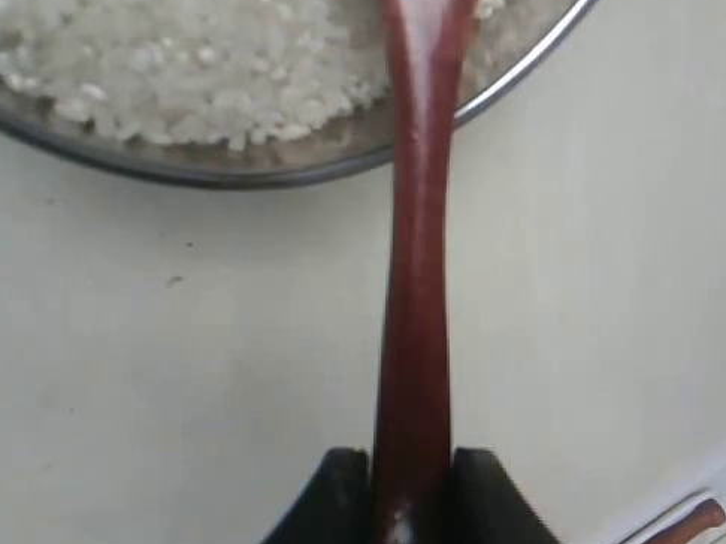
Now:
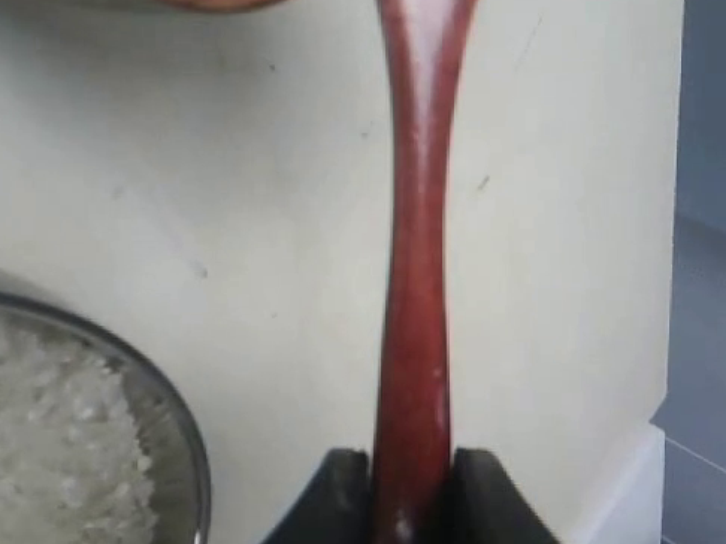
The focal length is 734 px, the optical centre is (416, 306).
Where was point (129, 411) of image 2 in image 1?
out of view
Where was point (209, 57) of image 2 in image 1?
out of view
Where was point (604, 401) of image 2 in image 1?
out of view
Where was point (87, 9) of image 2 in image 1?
out of view
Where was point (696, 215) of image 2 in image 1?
out of view
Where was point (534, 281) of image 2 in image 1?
out of view
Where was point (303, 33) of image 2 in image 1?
out of view
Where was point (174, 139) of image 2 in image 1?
out of view
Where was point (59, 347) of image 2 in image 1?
out of view
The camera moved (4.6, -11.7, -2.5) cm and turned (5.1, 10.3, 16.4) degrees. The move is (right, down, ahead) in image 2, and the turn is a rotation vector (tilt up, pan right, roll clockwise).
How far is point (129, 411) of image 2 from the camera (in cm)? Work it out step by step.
Match in image 1: out of view, so can't triangulate
Depth by eye: about 15.1 cm
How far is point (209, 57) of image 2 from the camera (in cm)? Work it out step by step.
Match in image 1: out of view, so can't triangulate
Depth by eye: about 19.3 cm
